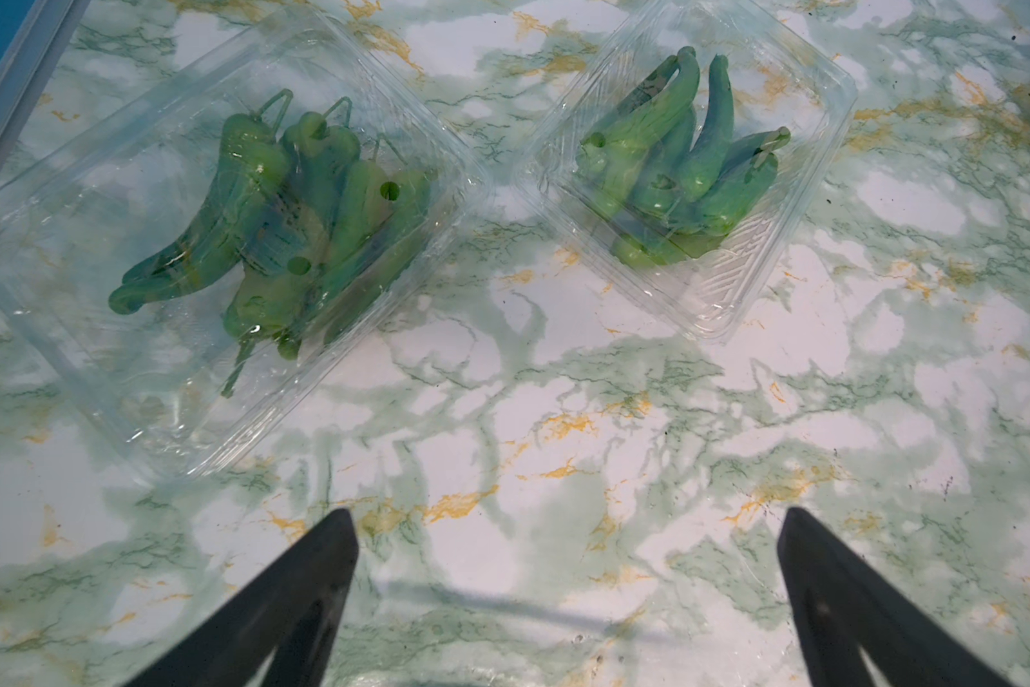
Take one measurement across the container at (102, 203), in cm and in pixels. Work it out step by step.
Physical span ~ 18.6 cm
Edges: (130, 104), (340, 358)
Span in the image = sqrt((340 - 130)**2 + (358 - 104)**2) = 330 px
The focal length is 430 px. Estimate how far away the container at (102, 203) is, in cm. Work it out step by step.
Distance from the camera = focal length * physical span / span in the image = 430 * 18.6 / 330 = 24.2 cm
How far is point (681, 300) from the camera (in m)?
0.27
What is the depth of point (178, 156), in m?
0.24
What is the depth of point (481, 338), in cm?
24.6
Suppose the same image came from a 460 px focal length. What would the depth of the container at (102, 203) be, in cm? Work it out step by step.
Distance from the camera = focal length * physical span / span in the image = 460 * 18.6 / 330 = 25.9 cm
